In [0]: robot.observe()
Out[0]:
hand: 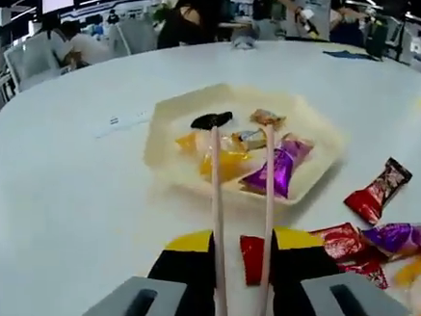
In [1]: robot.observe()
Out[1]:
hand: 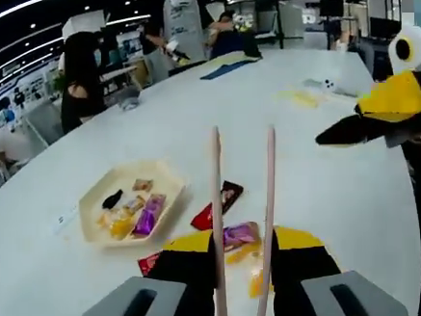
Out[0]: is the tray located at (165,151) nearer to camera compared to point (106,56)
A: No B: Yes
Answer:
B
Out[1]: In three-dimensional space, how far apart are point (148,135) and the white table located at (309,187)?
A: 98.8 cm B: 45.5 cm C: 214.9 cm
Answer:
B
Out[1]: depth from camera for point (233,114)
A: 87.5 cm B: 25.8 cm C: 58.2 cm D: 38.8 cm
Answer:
C
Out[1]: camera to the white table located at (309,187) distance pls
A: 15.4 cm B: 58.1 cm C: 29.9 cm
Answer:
C
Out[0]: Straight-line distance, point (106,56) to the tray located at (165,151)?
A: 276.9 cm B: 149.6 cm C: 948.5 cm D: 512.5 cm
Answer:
B
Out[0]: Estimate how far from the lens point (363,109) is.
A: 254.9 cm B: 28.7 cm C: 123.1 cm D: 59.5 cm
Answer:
B
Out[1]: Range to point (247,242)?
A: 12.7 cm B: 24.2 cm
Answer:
B
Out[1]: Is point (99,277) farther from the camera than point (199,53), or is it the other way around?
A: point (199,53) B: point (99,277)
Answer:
A
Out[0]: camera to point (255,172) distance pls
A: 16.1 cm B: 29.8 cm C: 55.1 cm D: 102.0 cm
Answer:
A
